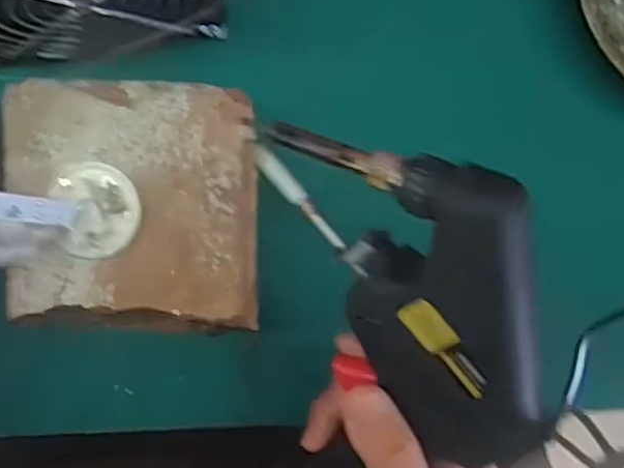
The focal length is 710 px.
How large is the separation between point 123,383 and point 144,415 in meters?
0.020

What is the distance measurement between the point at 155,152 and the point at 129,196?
23 millimetres

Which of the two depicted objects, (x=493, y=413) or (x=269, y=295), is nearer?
(x=493, y=413)

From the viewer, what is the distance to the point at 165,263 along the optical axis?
298 millimetres

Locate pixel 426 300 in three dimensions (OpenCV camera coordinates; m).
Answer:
(0.038, 0.023, 0.240)

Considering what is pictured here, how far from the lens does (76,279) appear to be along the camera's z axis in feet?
0.959

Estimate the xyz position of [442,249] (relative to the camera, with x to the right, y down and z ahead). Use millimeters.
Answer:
(42, 5, 231)

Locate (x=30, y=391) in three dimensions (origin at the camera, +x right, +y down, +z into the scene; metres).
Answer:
(-0.130, 0.073, 0.319)

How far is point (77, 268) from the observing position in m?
0.293

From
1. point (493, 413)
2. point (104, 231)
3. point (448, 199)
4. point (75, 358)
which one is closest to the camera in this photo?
point (448, 199)

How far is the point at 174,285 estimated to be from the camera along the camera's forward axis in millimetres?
297

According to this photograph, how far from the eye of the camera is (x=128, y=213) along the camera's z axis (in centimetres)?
28.9

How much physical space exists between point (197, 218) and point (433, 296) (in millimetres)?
112

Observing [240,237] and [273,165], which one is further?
[240,237]

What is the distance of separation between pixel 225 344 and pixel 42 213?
12.2 centimetres

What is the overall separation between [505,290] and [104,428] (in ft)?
0.690

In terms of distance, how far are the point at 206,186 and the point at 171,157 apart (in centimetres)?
1.9

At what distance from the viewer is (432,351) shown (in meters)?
0.248

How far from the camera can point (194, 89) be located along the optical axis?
305 millimetres

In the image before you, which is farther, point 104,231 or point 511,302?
point 104,231

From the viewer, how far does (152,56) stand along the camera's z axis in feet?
1.203

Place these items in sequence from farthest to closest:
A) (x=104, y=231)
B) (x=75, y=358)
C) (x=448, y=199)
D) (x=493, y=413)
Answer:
(x=75, y=358), (x=104, y=231), (x=493, y=413), (x=448, y=199)

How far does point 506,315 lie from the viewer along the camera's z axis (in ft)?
0.763
